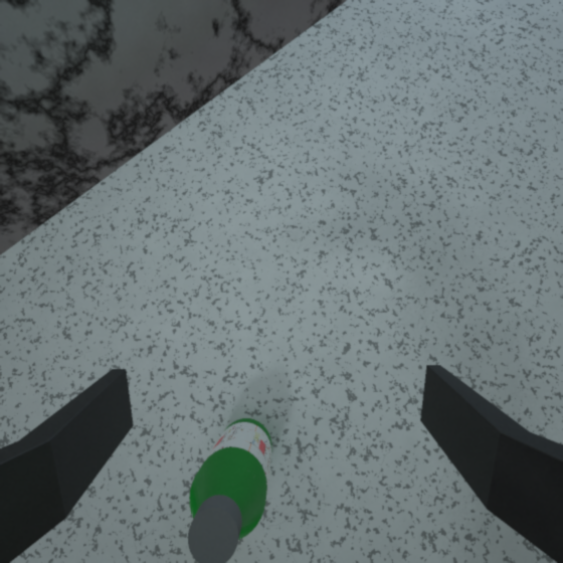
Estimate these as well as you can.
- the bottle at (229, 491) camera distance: 0.176 m
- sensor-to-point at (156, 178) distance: 0.353 m
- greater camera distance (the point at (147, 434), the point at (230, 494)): the point at (147, 434)
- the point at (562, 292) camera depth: 0.314 m
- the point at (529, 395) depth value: 0.291 m
